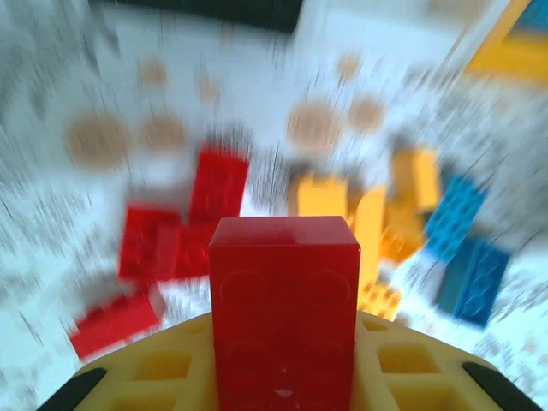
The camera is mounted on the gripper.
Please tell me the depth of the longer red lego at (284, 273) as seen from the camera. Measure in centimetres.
Estimated at 6.9 centimetres.
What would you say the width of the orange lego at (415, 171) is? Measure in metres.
I'd put it at 0.032 metres.
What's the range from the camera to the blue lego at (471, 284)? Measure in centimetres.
The depth is 24.5 centimetres.
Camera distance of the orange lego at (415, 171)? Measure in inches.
Roughly 8.8 inches.
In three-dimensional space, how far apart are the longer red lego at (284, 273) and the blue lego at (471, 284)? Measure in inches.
9.1 inches
